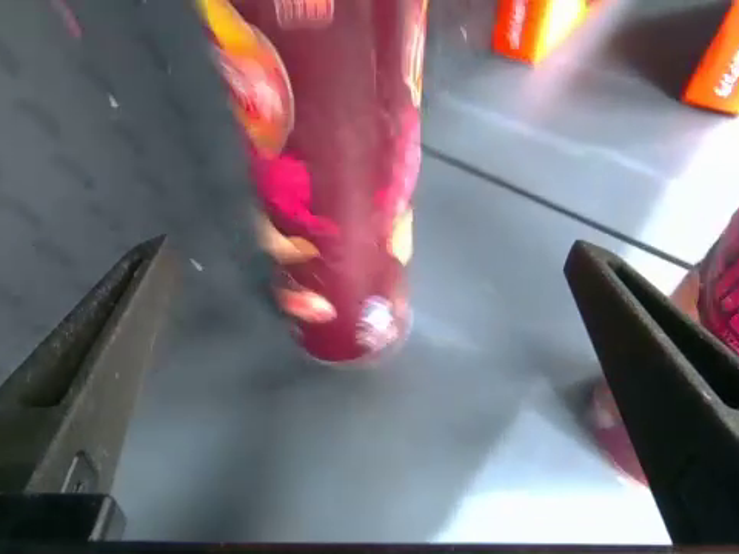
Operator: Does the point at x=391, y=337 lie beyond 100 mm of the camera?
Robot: Yep.
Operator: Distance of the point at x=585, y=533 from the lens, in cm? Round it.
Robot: Its depth is about 22 cm.
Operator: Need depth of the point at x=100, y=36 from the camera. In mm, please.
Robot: The point at x=100, y=36 sits about 180 mm away.
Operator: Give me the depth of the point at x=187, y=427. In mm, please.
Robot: Maybe 247 mm.
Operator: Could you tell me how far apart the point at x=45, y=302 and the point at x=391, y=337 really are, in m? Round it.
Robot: Estimated: 0.16 m.
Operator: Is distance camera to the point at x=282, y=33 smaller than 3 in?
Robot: Nope.
